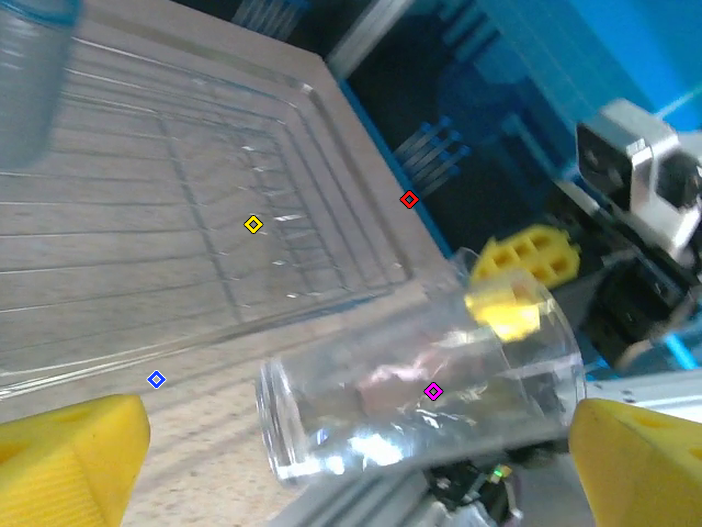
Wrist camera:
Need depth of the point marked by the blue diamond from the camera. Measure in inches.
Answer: approx. 13.9 inches
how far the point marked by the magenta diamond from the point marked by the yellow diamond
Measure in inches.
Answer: approx. 15.1 inches
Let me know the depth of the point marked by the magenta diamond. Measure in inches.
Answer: approx. 7.6 inches
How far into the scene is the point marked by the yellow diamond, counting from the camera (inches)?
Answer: approx. 20.7 inches
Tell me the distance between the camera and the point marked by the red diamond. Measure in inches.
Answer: approx. 34.5 inches
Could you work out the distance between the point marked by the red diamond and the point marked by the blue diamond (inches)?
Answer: approx. 25.1 inches
